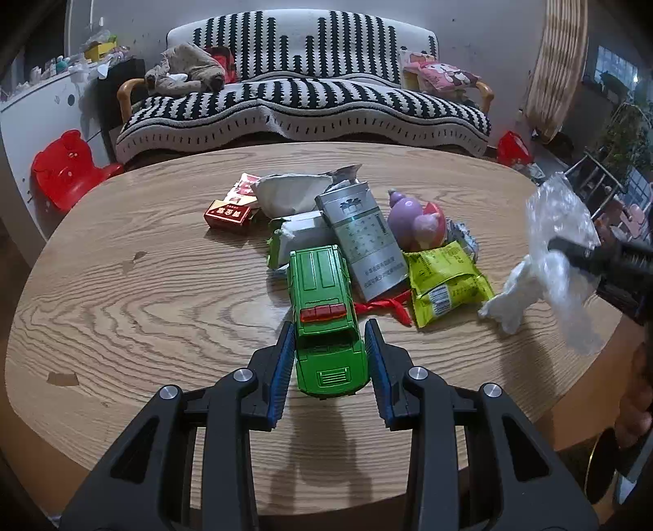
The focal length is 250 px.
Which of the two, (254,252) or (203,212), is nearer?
(254,252)

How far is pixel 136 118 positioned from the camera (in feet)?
2.085

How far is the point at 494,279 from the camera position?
10.04 inches

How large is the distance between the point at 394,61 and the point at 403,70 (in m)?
0.078

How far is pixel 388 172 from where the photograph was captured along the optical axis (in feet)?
1.303

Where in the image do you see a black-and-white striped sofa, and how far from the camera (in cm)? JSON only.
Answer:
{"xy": [303, 95], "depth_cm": 74.9}

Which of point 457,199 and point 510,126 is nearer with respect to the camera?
point 457,199

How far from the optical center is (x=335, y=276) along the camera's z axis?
0.123m

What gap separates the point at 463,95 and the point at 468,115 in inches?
8.99

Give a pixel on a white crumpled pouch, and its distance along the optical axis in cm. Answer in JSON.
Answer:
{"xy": [292, 195], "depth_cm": 24.2}

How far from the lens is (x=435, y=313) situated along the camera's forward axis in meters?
0.205

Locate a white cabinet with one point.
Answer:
(37,118)

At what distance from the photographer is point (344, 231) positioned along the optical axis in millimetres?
211

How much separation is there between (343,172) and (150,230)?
0.913ft

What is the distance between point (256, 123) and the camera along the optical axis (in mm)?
746

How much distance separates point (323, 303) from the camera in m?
0.114

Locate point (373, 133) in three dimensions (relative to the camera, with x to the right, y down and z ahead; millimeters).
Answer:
(174, -498, 848)

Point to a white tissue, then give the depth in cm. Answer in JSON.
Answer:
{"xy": [511, 297], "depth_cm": 18.7}

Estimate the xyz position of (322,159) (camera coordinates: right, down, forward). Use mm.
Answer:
(-9, -183, 410)

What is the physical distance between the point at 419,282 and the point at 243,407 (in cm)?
19.1

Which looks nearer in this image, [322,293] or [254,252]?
[322,293]
